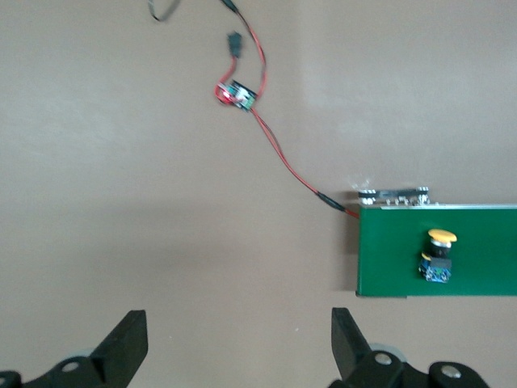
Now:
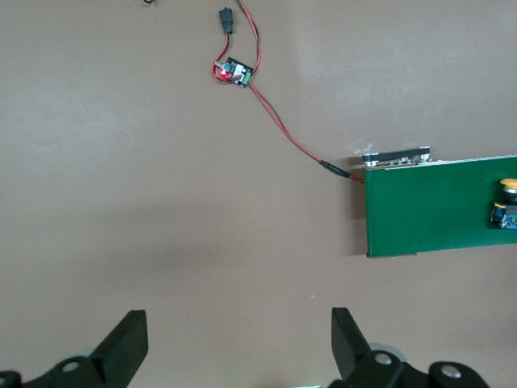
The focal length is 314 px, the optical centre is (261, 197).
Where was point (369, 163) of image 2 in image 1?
[365, 200]
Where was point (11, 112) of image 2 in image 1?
[9, 114]
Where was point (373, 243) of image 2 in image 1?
[363, 281]
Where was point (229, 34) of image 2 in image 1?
[235, 58]
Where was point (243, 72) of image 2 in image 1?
[246, 96]
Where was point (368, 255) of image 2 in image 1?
[357, 293]
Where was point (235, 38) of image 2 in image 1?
[241, 62]
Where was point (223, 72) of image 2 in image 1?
[226, 94]
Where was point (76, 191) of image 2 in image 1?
[65, 198]
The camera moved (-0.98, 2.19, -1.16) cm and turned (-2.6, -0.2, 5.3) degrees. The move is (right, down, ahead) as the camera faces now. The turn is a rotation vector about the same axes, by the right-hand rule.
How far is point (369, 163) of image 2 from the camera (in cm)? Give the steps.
Same point in image 1: (365, 200)
Lens distortion: small
With the camera's turn undone = (365, 200) rotated by (2.6, 0.2, -5.3) degrees = (366, 176)
Disparity in y = 176 - 163 = 13 px
Pixels from centre = 176 - 197 = -21 px
Depth = (focal length * move down - pixels from centre * move ahead) / disparity = (314 * 2.19 - (-21) * (-1.16)) / 13 = (687.66 - 24.36) / 13 = 663.3 / 13 = 51.0 cm
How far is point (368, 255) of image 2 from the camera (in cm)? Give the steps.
Same point in image 1: (357, 293)
Lens distortion: small
With the camera's turn undone = (357, 293) rotated by (2.6, 0.2, -5.3) degrees = (365, 269)
Disparity in y = 269 - 255 = 14 px
Pixels from centre = 269 - 197 = 72 px
Depth = (focal length * move down - pixels from centre * move ahead) / disparity = (314 * 2.19 - 72 * (-1.16)) / 14 = (687.66 - (-83.52)) / 14 = 771.18 / 14 = 55.1 cm
